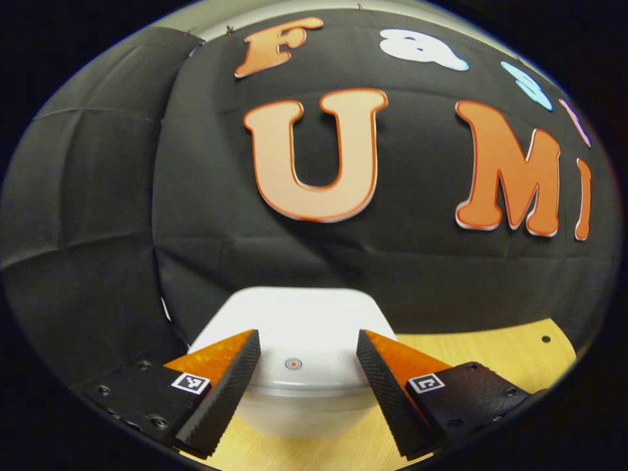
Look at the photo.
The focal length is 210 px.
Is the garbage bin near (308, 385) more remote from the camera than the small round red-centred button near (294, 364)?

no

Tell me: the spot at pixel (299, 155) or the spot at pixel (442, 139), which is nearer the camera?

The spot at pixel (442, 139) sits closer.

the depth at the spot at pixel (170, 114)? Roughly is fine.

It's about 18 in away.

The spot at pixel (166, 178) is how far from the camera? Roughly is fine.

It's roughly 19 in from the lens.

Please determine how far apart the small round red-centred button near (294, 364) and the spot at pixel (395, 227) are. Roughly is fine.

Close to 14 in.

